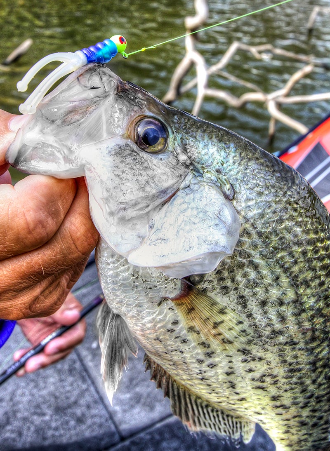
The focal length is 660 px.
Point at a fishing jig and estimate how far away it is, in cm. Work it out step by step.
Location: (67, 67)
Edge pixels: (19, 106), (123, 37)
Size in the image = √((123 - 19)² + (106 - 37)²) = 125 px
Real size ≈ 4.8 cm
Depth = focal length × real size / size in the image = 660 × 4.8 / 125 = 25.3 cm
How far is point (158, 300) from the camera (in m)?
0.298
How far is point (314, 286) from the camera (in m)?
0.302
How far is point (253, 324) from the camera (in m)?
0.301
